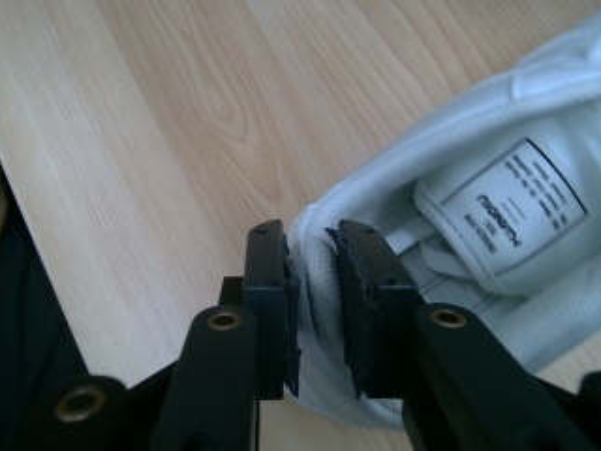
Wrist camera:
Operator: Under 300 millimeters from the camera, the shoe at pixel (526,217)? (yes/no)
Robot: Yes
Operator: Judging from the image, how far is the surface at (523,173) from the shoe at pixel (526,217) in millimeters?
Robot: 13 millimeters
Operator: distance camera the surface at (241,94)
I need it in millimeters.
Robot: 217 millimeters
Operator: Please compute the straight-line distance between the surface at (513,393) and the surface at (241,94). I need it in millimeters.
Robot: 195 millimeters
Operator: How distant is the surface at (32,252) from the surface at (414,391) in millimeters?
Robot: 269 millimeters
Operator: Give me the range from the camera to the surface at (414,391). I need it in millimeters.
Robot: 75 millimeters
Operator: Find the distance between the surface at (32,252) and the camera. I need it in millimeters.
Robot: 258 millimeters
